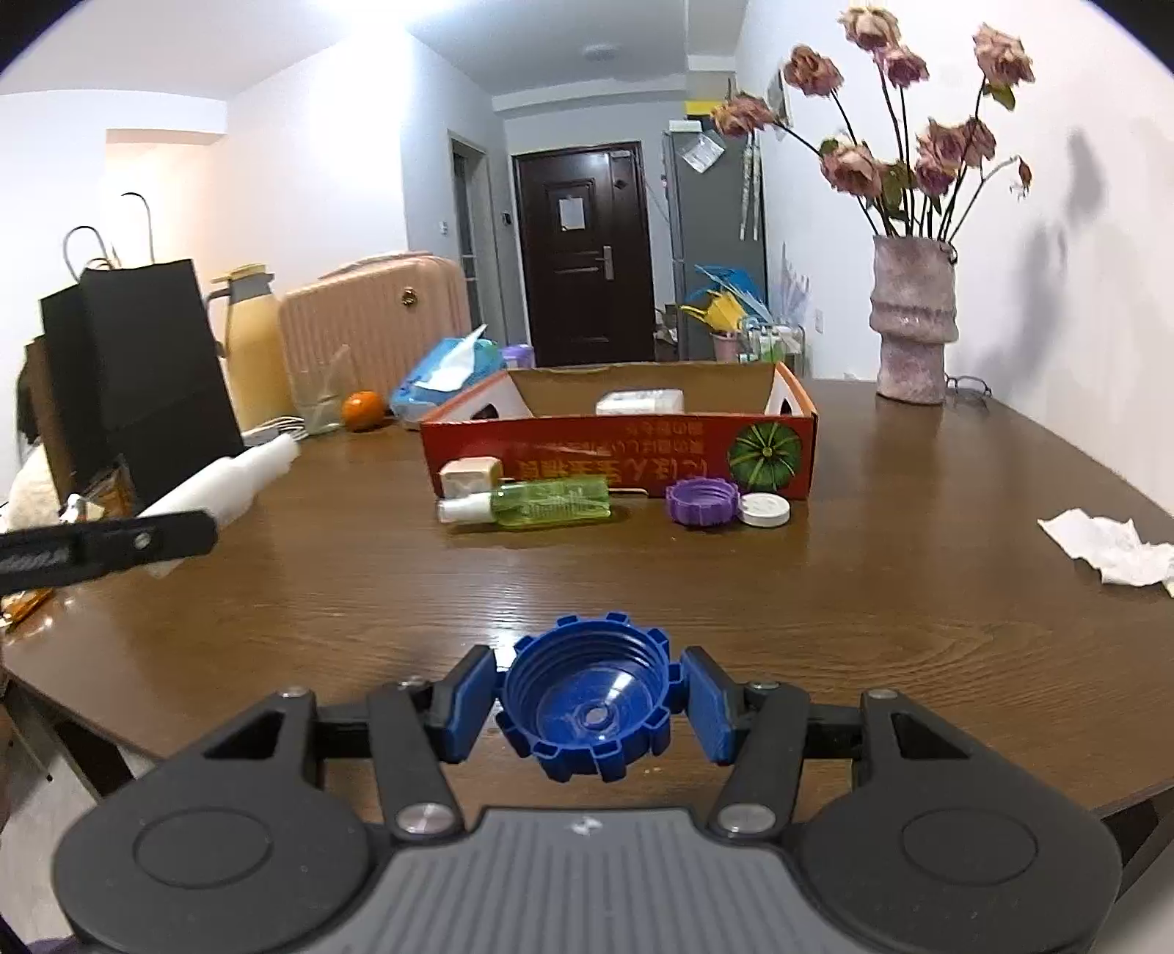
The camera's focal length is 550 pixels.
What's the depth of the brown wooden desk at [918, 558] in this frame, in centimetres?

32.0 cm

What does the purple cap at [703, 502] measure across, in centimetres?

5.3 cm

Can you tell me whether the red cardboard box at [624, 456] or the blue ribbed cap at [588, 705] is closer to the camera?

the blue ribbed cap

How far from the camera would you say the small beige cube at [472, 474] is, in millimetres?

421 mm

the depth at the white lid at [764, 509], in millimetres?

383 mm

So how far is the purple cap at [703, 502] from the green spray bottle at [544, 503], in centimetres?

11.5 cm

